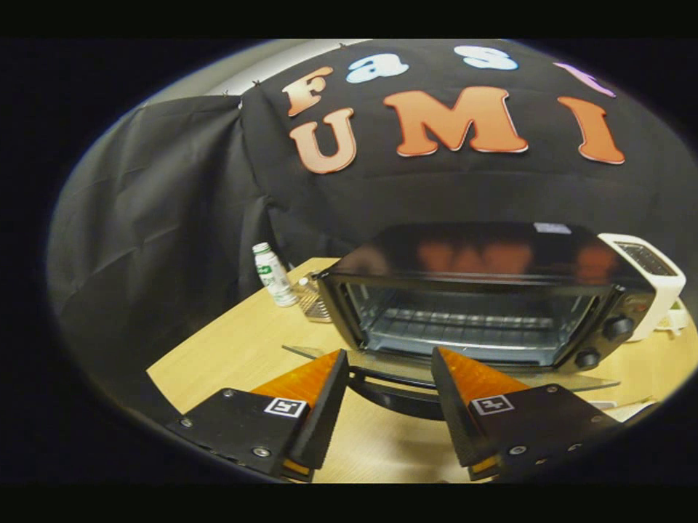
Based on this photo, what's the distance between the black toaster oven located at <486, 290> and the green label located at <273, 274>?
I'd say 52.6 cm.

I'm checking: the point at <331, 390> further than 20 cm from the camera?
no

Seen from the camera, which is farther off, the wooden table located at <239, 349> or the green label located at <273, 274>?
The green label is farther.

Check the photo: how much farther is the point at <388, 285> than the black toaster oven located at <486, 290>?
5.8 cm behind.

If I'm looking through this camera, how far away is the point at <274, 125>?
Around 83.0 cm.

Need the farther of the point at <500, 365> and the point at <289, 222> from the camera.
The point at <289, 222>.

